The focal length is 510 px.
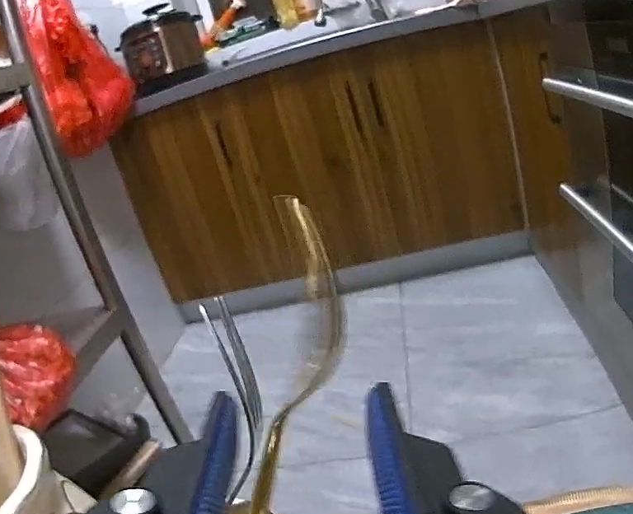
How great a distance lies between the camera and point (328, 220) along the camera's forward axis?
5.049 feet

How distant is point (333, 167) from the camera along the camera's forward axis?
1.47 metres

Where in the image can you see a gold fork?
(269, 464)

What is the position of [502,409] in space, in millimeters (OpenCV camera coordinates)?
(391, 316, 977)

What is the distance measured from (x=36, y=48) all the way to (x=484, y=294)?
140.7cm

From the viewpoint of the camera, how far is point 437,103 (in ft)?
4.47

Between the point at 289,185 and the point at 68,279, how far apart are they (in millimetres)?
692

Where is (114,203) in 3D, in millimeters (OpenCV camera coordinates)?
(-632, -174, 1504)

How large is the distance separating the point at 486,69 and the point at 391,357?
835mm

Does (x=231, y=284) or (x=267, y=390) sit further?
(x=231, y=284)

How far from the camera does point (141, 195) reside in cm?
157.2

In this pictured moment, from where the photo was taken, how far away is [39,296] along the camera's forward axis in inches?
41.79

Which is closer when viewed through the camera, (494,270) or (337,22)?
(494,270)

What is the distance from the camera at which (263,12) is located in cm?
192.2

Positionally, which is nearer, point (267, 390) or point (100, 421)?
point (100, 421)

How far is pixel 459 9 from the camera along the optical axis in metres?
1.22

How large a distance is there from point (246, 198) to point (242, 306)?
381 millimetres

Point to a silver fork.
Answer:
(235,371)

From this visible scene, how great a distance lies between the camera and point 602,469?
743 millimetres
